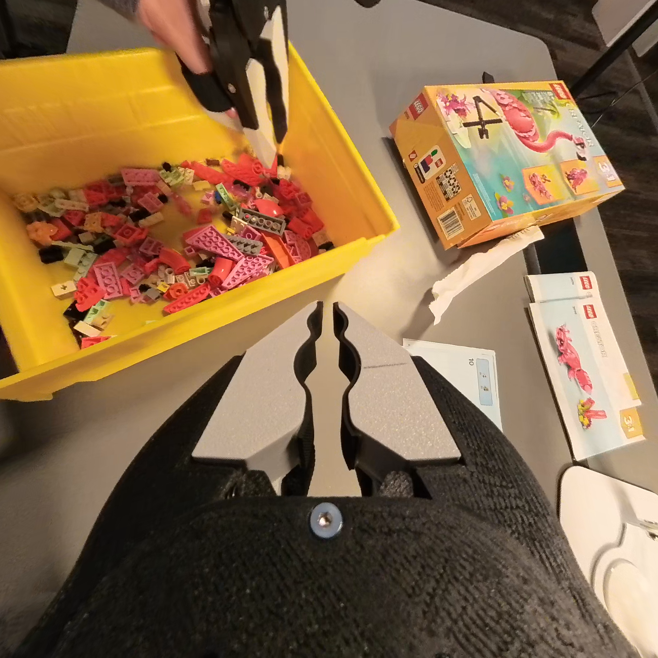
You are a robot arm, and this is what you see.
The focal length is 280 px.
Pick the farther one: the grey tabletop @ (391, 284) or the spot at (590, 614).
the grey tabletop @ (391, 284)
Looking at this photo, what's the depth of the spot at (440, 346)?
13.0 inches
I'd like to know the distance between the spot at (590, 614) and the grey tabletop @ (391, 284).
12.2 inches
Give me the range from the camera to the spot at (323, 192).
11.6 inches
Depth estimate for the spot at (195, 89), please.
8.6 inches
